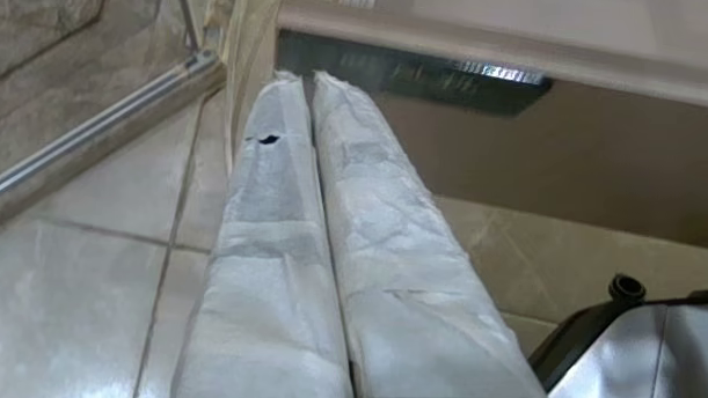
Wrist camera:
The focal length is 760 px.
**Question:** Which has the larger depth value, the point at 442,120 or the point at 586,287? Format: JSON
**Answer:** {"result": "point at 586,287"}

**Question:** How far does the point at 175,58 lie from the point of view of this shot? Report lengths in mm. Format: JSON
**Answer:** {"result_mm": 675}

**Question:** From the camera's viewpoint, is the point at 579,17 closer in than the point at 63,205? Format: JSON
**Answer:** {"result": true}

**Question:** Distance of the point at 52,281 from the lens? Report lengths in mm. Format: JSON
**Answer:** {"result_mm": 667}

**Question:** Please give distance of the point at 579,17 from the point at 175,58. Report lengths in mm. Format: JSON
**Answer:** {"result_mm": 353}

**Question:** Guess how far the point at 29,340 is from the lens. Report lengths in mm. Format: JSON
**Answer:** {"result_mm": 657}

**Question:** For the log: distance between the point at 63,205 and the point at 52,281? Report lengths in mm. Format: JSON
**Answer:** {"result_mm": 71}

